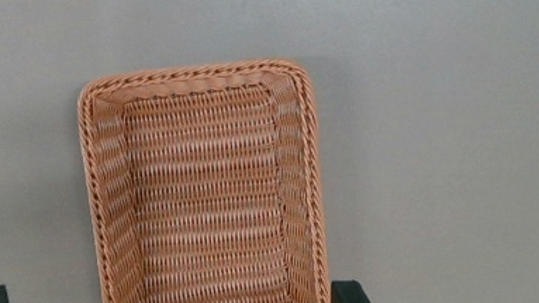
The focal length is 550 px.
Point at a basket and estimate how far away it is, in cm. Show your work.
Position in the image: (201, 169)
Edges: (94, 231), (321, 208)
Span in the image = √((321 - 94)² + (231 - 208)²) = 228 px
Physical span ≈ 24.0 cm
Distance from the camera = focal length · physical span / span in the image = 550 · 24.0 / 228 = 57.9 cm
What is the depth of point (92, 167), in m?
0.573
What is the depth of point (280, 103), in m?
0.599
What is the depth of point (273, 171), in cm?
62.2
